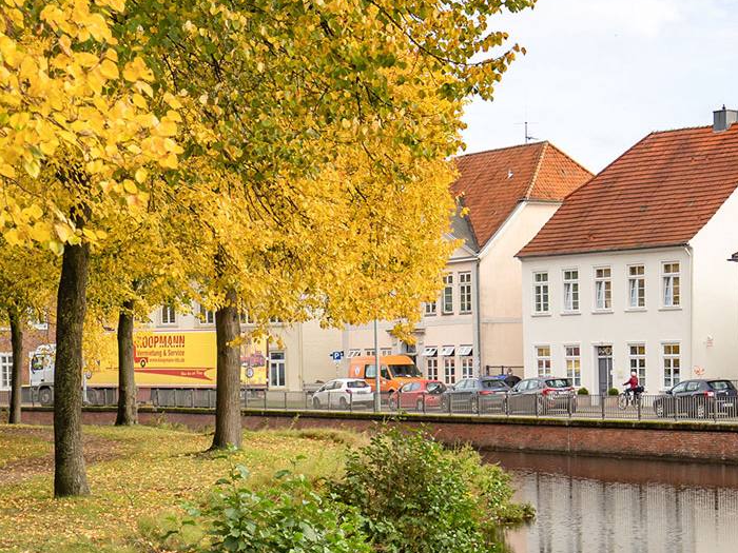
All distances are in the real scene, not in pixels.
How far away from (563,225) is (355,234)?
37518mm

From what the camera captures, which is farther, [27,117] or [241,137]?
[241,137]

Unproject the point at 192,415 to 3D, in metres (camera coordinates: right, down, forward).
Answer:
(-6.11, 4.89, 57.64)

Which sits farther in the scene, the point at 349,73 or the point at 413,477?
the point at 413,477

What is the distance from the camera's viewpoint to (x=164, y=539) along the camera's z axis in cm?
1354

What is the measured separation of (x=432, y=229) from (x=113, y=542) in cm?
2105

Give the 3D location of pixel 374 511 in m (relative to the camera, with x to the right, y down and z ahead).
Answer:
(0.09, 3.01, 20.75)

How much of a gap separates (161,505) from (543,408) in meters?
28.5

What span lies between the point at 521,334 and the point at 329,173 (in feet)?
143

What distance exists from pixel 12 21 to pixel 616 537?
18.6 meters

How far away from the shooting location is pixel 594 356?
206 ft

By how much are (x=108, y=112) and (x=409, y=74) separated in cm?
829

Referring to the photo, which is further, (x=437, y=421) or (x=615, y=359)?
(x=615, y=359)

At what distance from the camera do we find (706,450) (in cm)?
4067

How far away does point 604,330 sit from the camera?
205ft

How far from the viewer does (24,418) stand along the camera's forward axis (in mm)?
58029

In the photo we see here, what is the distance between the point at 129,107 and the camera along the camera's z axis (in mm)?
7528

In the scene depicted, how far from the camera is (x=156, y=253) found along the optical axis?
85.0 ft

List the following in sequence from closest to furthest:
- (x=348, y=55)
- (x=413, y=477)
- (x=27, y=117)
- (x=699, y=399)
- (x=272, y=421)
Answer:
(x=27, y=117)
(x=348, y=55)
(x=413, y=477)
(x=699, y=399)
(x=272, y=421)

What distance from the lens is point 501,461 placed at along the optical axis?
43336 mm

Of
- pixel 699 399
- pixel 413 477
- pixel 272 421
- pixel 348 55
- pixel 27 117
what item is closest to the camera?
pixel 27 117

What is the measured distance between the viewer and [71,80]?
7590 millimetres

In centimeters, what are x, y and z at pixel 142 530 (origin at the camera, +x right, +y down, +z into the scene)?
(-209, 238, 1541)
